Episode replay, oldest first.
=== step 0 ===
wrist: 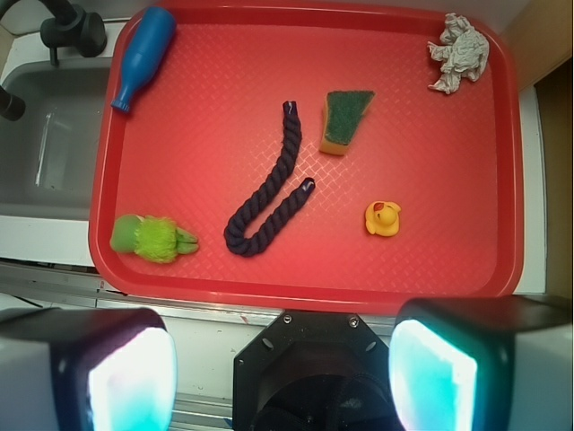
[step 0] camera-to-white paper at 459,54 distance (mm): 266
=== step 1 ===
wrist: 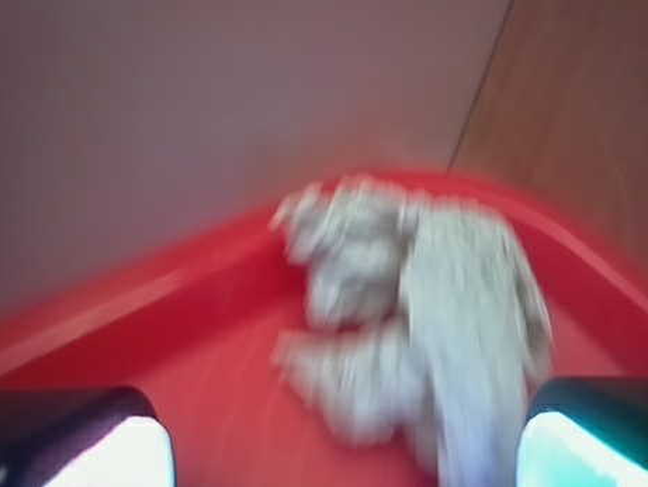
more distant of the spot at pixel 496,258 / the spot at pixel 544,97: spot at pixel 544,97
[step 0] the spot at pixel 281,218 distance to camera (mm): 271
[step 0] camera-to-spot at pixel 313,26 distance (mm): 301
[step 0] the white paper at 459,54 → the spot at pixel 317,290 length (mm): 263
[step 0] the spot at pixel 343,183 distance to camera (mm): 280
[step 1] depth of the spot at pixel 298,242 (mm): 110
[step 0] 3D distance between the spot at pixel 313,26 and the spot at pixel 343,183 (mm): 171
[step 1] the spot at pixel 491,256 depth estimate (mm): 100
